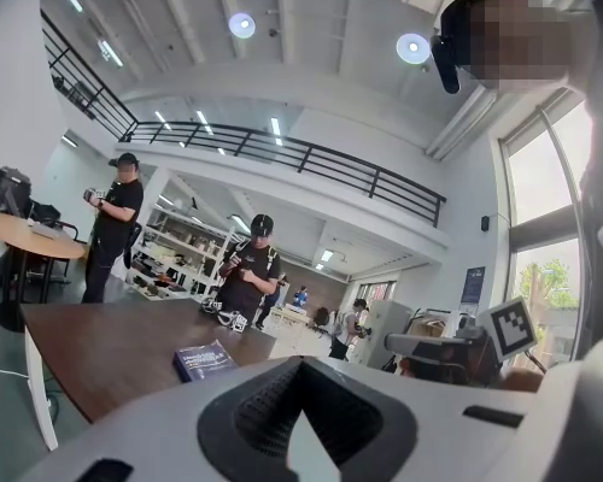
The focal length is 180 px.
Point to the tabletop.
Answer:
(113,347)

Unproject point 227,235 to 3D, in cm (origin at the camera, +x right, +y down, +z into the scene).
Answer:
(-114.1, -10.1, 270.8)

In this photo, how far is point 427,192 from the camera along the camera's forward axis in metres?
3.00

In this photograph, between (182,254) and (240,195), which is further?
(240,195)

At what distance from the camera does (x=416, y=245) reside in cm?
254.8

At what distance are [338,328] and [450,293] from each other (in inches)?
73.18

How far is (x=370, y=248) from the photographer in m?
4.06

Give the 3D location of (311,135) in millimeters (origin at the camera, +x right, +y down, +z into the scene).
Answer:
(203, -2075, 3395)

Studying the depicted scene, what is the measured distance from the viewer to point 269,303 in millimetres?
4221

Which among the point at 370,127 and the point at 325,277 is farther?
the point at 325,277

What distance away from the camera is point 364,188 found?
3.03m

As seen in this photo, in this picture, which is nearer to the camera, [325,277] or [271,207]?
[271,207]

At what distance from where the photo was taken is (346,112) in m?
3.44

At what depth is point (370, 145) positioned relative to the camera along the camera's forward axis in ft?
10.87

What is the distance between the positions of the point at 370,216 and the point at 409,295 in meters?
1.71

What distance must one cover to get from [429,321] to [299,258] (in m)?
4.69

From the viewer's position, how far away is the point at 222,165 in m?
2.91

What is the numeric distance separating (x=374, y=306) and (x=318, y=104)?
14.243 feet
